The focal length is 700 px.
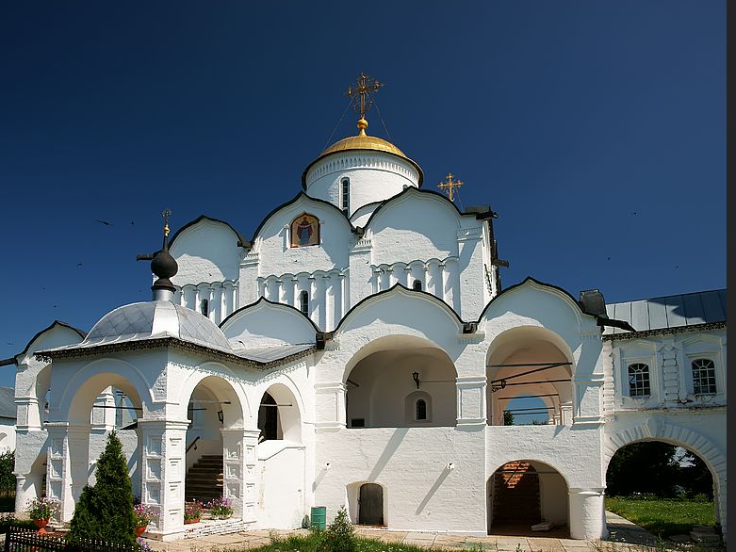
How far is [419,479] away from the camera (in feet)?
48.0

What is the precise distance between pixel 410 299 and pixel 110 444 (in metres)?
7.91

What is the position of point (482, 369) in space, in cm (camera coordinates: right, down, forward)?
(244, 199, 1473)

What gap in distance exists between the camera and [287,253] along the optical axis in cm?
1853

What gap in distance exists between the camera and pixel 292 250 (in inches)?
729

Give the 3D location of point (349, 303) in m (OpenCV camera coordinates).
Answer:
(-0.48, 0.70, 17.65)

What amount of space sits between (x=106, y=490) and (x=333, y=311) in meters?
9.52

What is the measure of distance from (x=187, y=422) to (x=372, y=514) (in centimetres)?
592

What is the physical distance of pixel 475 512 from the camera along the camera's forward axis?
14.1 meters

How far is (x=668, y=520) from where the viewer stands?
56.3ft

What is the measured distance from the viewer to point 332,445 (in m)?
15.4

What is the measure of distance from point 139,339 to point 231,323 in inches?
212

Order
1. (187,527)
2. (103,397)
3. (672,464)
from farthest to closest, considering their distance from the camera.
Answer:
(672,464) > (103,397) > (187,527)

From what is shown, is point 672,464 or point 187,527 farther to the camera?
point 672,464

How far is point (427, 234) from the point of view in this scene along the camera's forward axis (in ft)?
57.6

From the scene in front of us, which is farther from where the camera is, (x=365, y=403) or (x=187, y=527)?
(x=365, y=403)

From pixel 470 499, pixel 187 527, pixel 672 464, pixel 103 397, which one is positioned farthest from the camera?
pixel 672 464

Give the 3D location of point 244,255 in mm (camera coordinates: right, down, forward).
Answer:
(-3344, -549, 18873)

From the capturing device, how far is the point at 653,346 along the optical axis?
14405 millimetres

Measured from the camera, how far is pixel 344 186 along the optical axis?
20.5 meters

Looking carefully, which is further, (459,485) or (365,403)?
(365,403)

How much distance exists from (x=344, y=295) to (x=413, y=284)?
1.80 meters

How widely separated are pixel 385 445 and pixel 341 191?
8.27m
